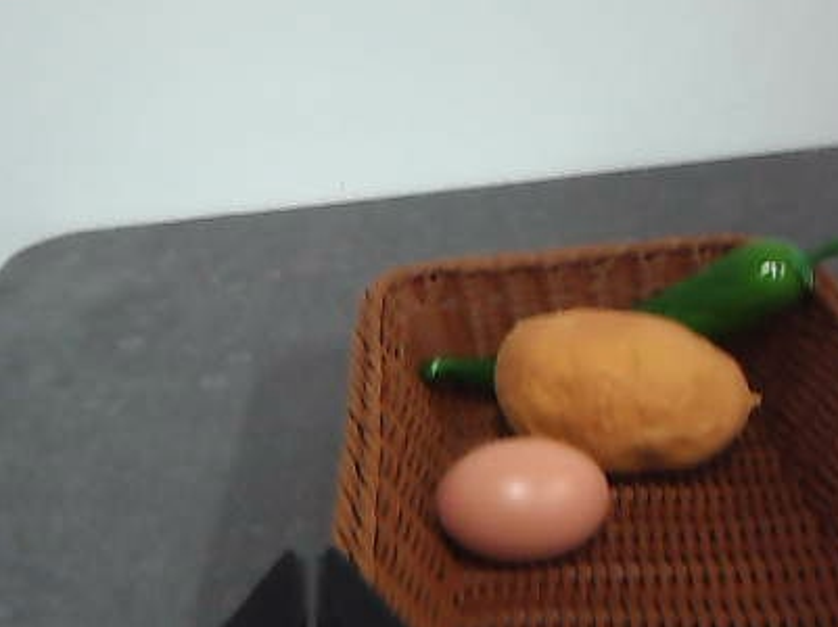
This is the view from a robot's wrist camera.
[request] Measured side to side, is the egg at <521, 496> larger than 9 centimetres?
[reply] No
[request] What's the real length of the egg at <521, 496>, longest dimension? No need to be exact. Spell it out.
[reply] Six centimetres
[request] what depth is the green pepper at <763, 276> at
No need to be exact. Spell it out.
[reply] Thirty-eight centimetres
